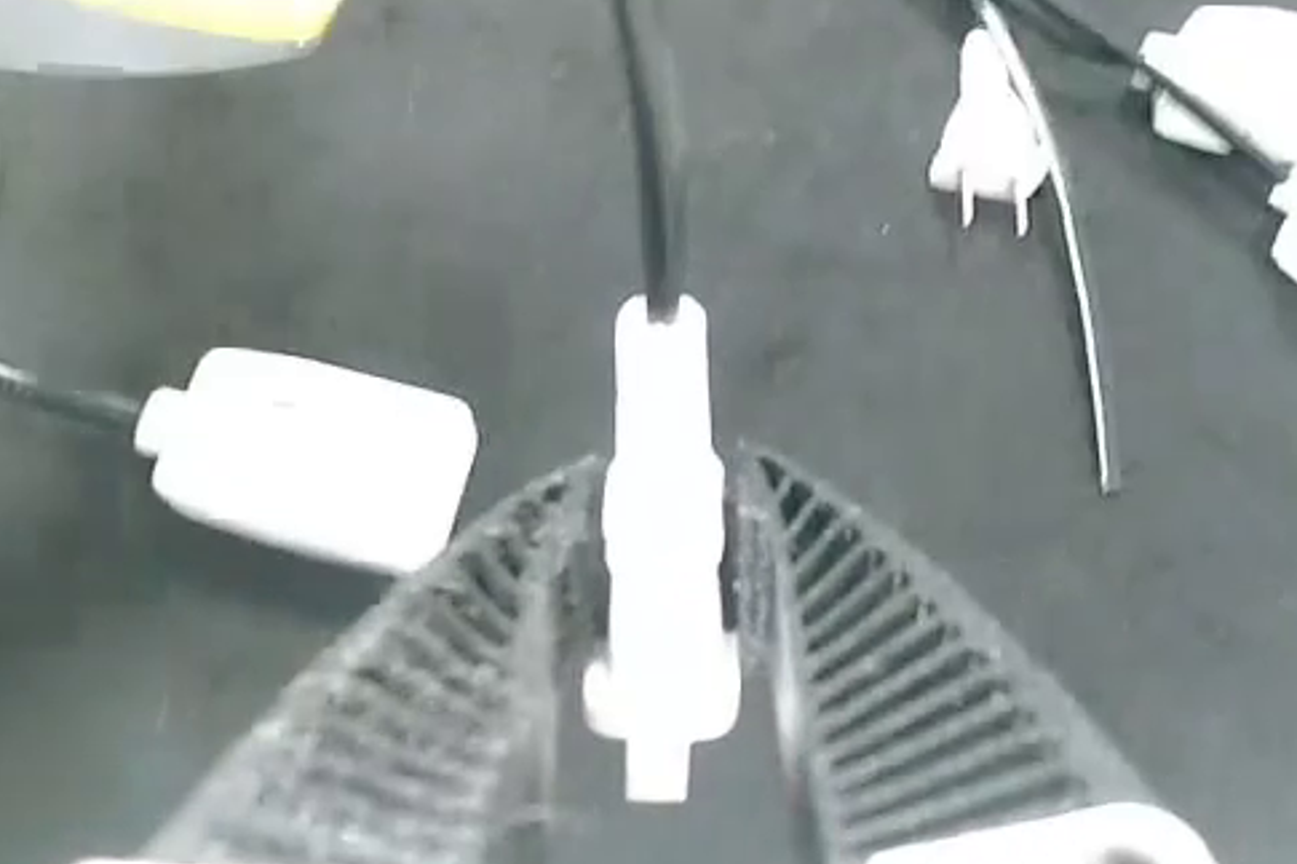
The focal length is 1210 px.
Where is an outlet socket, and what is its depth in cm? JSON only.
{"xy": [314, 464], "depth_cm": 22.8}
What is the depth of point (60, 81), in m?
0.25
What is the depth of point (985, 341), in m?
0.27
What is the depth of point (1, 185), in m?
0.24
